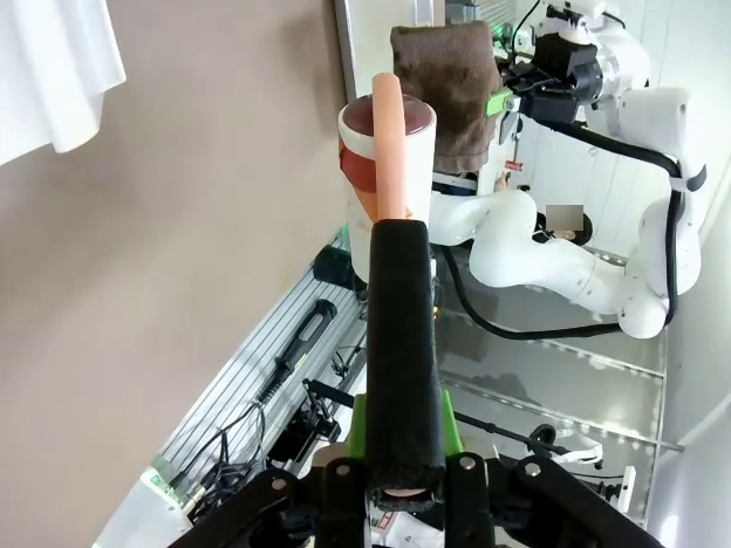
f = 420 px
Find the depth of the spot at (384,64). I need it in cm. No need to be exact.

61 centimetres.

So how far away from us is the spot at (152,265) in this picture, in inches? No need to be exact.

13 inches.

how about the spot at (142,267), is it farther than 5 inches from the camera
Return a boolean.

True

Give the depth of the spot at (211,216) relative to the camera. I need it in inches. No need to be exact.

15 inches.

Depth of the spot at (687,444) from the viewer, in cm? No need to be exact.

228 centimetres.

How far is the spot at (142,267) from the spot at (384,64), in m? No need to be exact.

0.48 metres.

